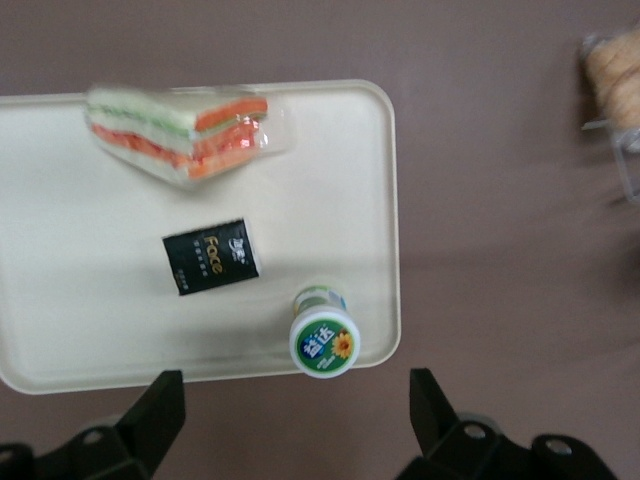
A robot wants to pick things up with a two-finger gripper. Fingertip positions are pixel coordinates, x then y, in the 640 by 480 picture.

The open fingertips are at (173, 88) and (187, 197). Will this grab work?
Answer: Yes

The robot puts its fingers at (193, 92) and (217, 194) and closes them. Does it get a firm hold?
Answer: Yes

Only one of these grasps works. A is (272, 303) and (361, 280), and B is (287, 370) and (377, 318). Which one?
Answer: B

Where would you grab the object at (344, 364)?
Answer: [[278, 337], [367, 322]]

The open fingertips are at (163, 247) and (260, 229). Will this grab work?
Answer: Yes

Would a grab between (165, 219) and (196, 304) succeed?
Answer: Yes

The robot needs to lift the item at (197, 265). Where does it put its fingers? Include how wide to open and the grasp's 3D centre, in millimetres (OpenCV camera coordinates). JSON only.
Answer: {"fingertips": [[190, 299], [205, 214]], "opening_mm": 81, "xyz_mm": [-116, 15, 353]}

